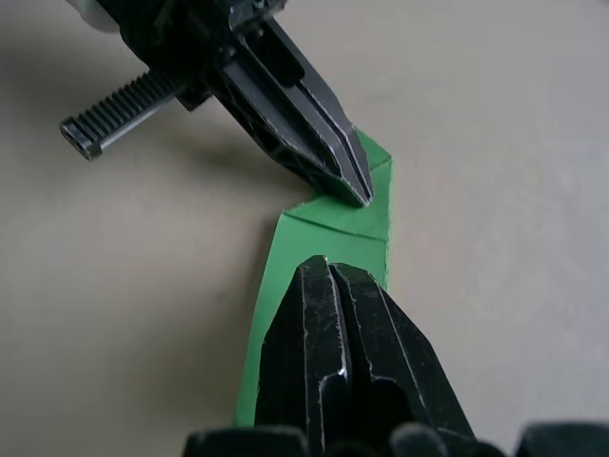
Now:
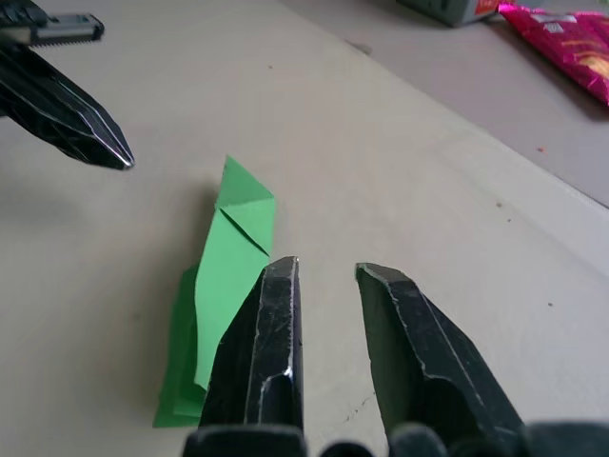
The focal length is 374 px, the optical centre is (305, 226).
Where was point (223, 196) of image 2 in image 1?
moved
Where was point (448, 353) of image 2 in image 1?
on the gripper
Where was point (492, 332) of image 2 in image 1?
out of view
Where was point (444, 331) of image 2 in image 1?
on the gripper
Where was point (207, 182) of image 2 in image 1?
hidden
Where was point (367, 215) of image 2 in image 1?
[500, 214]
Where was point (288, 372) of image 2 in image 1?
on the gripper
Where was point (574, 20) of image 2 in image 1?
out of view
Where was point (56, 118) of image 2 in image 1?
moved
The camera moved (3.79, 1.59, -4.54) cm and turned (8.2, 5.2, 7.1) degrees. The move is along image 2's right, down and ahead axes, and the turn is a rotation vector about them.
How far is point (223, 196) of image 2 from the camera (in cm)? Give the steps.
Match in image 1: it moved, so can't triangulate
Estimated depth ≈ 19.1 cm
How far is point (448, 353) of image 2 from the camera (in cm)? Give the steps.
Match in image 1: it moves with the camera, so can't triangulate
Estimated depth ≈ 6.3 cm
